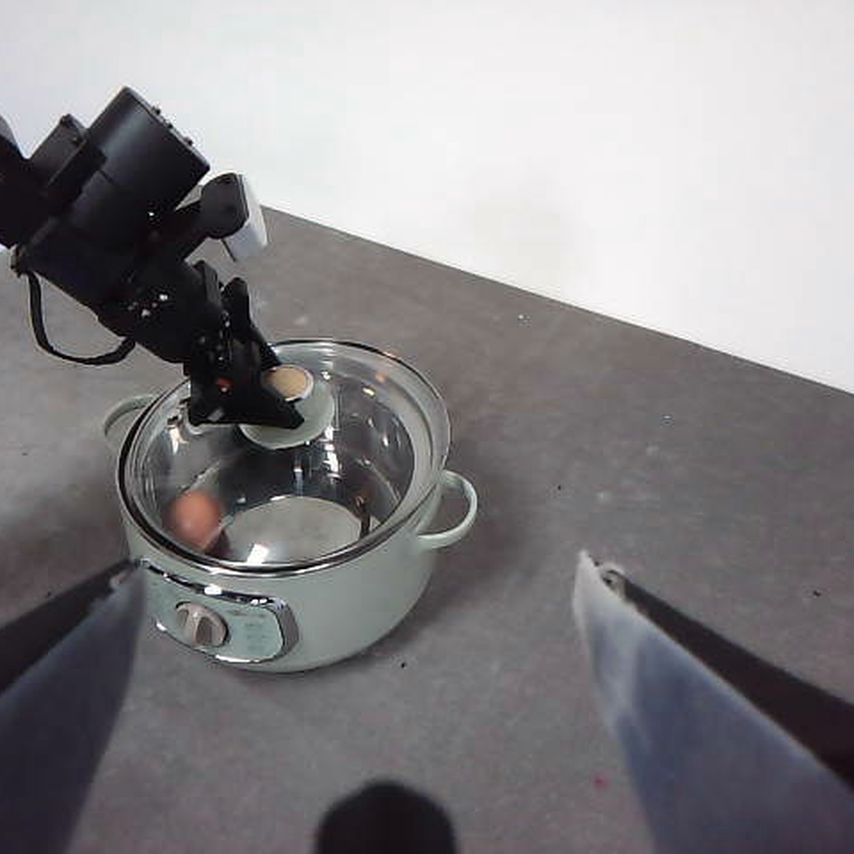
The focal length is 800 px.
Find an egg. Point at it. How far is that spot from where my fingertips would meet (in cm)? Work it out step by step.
Where the fingertips would meet: pixel (374, 579), depth ≈ 13.4 cm
Egg: pixel (193, 516), depth ≈ 61.5 cm
Forward = object depth − fingertip depth = 61.5 − 13.4 = 48.1 cm
Right of the fingertips ≈ -14.0 cm
Down from the fingertips ≈ 4.5 cm
Distance = √(forward² + right² + down²) = √(48.1² + (-14.0)² + 4.5²) = 50.3 cm
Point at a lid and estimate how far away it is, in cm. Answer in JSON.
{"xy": [237, 502], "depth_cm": 68.4}
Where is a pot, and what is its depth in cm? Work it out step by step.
Location: (319, 582)
Edge pixels: (137, 563), (446, 453)
Apparent size = √((446 − 137)² + (563 − 453)²) = 328 px
Actual size ≈ 22.6 cm
Distance = focal length × actual size / apparent size = 800 × 22.6 / 328 = 55.1 cm
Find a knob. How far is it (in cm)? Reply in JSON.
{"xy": [201, 627], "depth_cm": 53.2}
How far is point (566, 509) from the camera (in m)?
0.72
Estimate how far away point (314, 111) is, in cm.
100.6
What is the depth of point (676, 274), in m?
0.88
